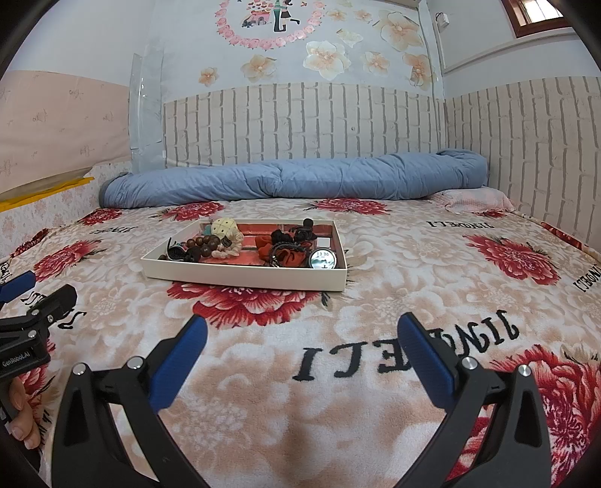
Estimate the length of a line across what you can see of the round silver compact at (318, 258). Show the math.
Actual span ~ 4.1 cm
Opposite edges: (308, 258), (336, 258)
Span in the image = 336 - 308 = 28 px
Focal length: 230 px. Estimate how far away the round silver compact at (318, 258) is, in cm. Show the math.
Depth = focal length * actual span / span in the image = 230 * 4.1 / 28 = 33.7 cm
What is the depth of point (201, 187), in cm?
90.1
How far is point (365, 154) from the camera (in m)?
1.274
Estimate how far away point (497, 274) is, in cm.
31.2
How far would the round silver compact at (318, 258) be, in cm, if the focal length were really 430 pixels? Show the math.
Depth = focal length * actual span / span in the image = 430 * 4.1 / 28 = 63.0 cm
